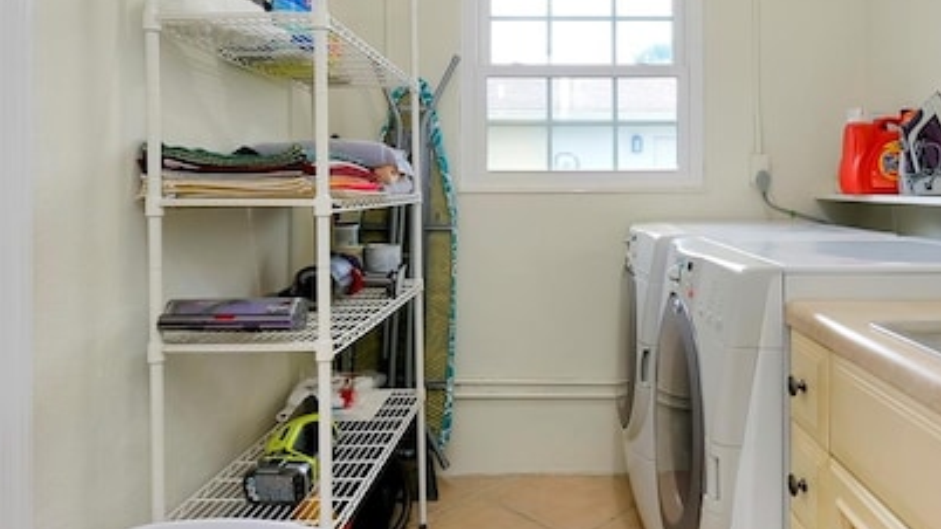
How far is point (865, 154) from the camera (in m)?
2.104
